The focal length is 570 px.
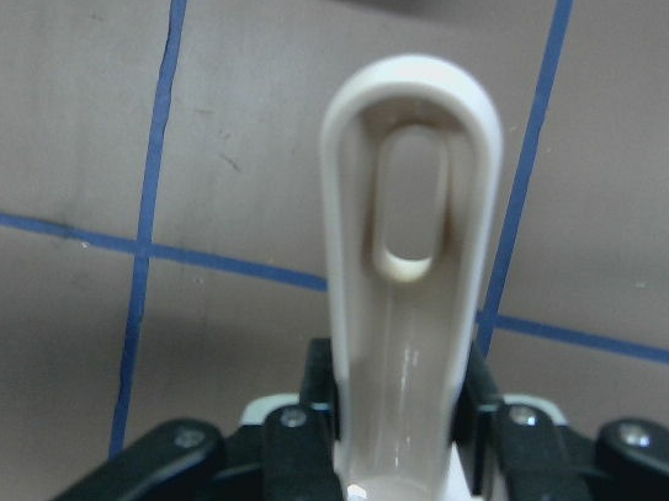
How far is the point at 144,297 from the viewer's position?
1.316 feet

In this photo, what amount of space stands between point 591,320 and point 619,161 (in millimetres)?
104

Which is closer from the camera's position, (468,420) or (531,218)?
(468,420)

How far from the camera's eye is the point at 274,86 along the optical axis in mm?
375

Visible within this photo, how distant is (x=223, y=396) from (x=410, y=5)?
0.956 feet

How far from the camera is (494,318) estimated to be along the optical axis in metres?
0.38

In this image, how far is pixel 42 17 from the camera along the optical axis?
389 mm

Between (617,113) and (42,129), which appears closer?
(617,113)

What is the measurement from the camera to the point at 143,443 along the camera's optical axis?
0.10 meters

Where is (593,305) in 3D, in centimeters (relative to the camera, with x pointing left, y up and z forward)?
(-16.9, -3.6, 36.8)

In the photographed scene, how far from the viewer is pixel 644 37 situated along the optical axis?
0.35m

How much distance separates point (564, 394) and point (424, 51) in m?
0.24

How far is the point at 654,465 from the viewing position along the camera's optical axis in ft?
0.31

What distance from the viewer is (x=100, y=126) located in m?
0.39

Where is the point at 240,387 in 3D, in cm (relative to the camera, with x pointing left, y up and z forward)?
(6.5, -9.5, 39.8)

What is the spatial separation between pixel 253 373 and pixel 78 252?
148mm

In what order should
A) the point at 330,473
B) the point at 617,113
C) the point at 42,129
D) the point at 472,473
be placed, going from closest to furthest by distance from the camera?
the point at 330,473
the point at 472,473
the point at 617,113
the point at 42,129

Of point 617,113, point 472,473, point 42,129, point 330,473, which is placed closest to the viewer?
point 330,473

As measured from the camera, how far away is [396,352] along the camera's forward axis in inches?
5.55

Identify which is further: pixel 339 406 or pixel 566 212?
pixel 566 212

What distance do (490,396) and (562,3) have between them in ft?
1.05

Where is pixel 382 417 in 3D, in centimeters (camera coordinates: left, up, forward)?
(-1.3, -4.4, 14.9)
